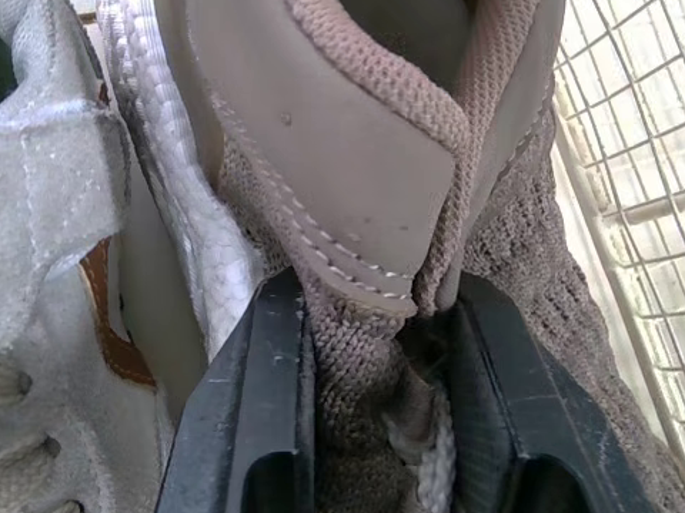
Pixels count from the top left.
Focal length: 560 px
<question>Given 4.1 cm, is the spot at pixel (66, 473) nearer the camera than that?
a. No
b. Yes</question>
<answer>a</answer>
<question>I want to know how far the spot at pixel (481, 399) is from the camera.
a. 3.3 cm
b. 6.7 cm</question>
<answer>b</answer>
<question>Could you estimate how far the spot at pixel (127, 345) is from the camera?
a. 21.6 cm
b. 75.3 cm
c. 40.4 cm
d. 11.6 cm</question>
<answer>d</answer>
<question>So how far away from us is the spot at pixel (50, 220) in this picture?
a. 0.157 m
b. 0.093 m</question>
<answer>b</answer>
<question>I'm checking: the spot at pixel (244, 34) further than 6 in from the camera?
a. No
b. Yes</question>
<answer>a</answer>
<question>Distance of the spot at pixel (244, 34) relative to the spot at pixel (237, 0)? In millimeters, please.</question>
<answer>4 mm</answer>
